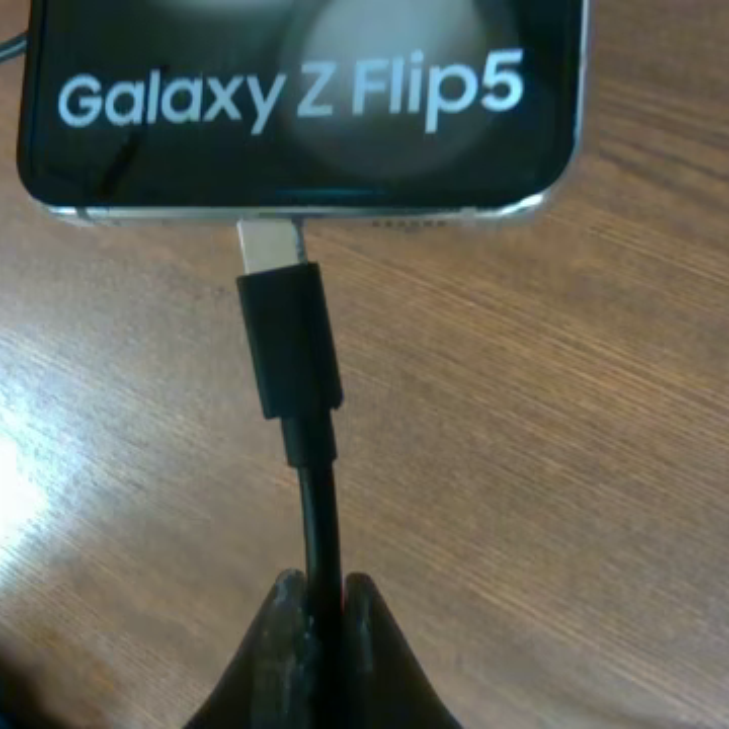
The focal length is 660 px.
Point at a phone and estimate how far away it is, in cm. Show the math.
Location: (215, 108)
Edge pixels: (23, 111), (582, 111)
Apparent size = 582 - 23 = 559 px
Actual size: about 7.1 cm
Distance = focal length * actual size / apparent size = 660 * 7.1 / 559 = 8.4 cm
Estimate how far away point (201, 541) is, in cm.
29.0
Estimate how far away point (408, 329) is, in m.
0.278
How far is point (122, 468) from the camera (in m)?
0.305
